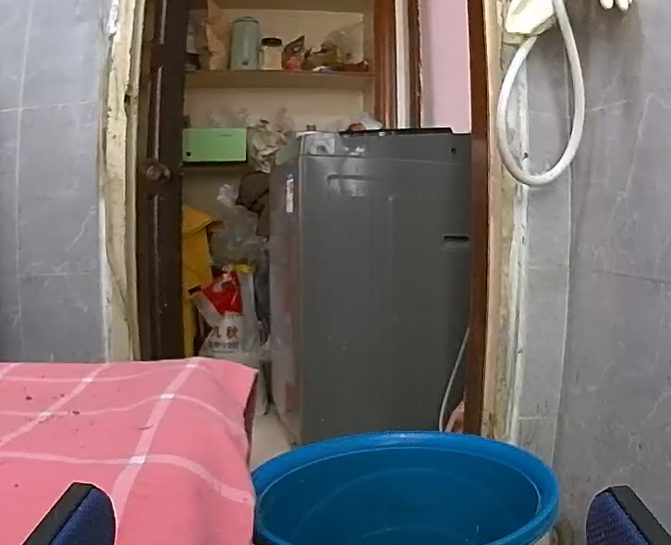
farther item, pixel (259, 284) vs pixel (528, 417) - pixel (259, 284)
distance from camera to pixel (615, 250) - 87.6 centimetres
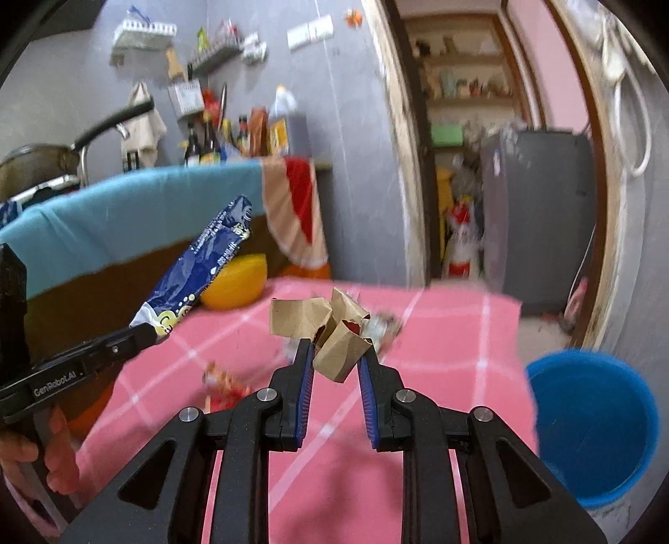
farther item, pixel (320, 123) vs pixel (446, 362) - pixel (320, 123)
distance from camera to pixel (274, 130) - 60.3 centimetres
